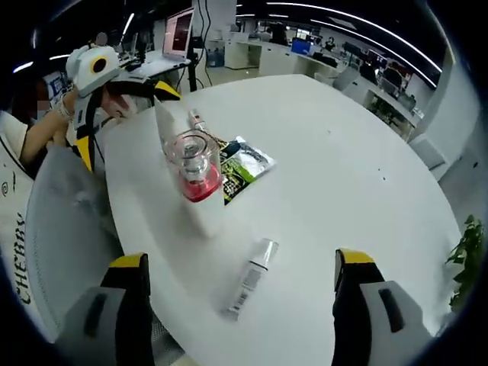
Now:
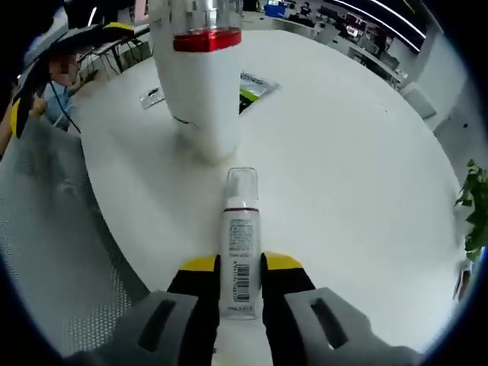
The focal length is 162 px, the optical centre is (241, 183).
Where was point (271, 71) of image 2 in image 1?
[276, 141]
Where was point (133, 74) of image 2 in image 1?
[155, 116]
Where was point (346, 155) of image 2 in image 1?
[316, 238]
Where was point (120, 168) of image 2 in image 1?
[140, 220]
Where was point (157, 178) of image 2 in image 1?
[167, 238]
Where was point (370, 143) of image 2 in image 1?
[348, 224]
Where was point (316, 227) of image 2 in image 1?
[269, 294]
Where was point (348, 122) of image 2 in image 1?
[333, 202]
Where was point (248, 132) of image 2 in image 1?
[237, 214]
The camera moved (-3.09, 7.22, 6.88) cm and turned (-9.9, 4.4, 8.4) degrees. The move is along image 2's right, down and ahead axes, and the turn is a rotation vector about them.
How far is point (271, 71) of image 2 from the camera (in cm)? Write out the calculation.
Match in image 1: (276, 141)
Lens distortion: too large to triangulate
Estimated depth ≈ 28.6 cm
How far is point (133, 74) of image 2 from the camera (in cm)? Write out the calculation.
Match in image 1: (155, 116)
Lens distortion: too large to triangulate
Estimated depth ≈ 30.4 cm
